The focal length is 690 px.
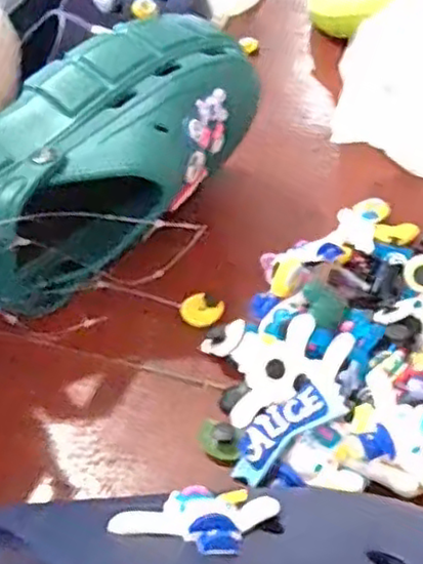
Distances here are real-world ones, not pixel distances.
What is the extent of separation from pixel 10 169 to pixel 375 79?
258mm

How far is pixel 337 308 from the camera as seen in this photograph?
1.269 ft

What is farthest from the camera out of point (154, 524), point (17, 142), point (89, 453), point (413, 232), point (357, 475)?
point (413, 232)

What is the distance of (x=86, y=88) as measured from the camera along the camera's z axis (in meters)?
0.41

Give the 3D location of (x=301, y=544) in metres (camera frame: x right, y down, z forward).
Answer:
(0.030, 0.088, 0.232)

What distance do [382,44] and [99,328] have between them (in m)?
0.27

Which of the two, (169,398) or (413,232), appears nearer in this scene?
(169,398)

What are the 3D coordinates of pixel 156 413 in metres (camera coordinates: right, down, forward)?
(-0.029, 0.070, 0.367)

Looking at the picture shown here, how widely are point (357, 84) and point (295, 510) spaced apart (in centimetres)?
33.3

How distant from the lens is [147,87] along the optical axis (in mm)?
416

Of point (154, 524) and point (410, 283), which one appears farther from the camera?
point (410, 283)

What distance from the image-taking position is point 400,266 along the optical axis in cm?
39.2

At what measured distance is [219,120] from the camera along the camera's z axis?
436mm

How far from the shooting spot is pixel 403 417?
1.022 ft

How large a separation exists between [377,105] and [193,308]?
8.08 inches

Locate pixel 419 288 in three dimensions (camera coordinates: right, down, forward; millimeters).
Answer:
(115, 4, 381)

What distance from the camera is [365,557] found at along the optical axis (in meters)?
0.23

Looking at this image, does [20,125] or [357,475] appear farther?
[20,125]

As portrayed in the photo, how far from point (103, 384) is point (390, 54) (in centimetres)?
29.5

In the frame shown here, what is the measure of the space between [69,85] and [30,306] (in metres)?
0.13

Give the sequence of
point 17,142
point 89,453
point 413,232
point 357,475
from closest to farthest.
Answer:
point 357,475, point 89,453, point 17,142, point 413,232

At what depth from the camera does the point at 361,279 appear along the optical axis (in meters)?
0.40

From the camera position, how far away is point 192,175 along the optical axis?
429mm
